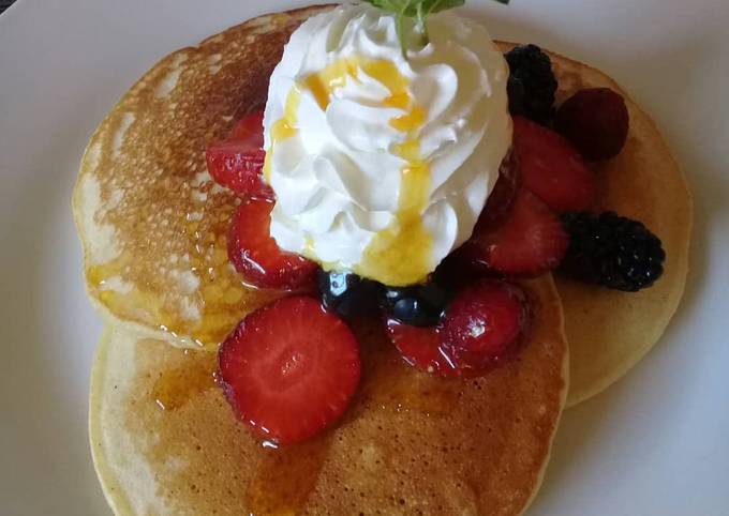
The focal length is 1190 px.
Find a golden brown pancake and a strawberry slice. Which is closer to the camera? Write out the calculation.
Golden brown pancake: at (645, 201), depth ≈ 30.2 cm
Strawberry slice: at (289, 369), depth ≈ 26.3 cm
Comparison: 26.3 < 30.2
Answer: strawberry slice
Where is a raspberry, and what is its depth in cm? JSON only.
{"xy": [594, 122], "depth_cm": 30.2}
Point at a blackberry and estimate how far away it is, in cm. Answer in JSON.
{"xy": [612, 251], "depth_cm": 28.0}
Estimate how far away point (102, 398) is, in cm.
28.4
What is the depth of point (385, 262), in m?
0.257
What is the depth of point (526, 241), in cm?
27.4
